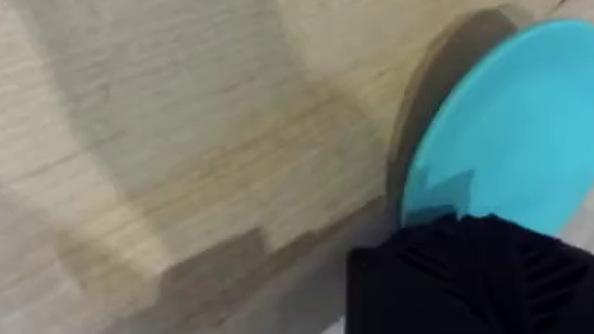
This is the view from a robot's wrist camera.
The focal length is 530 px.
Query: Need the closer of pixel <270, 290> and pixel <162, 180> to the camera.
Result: pixel <162, 180>
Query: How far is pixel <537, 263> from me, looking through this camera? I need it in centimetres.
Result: 15.2
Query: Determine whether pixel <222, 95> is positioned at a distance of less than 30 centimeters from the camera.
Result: Yes
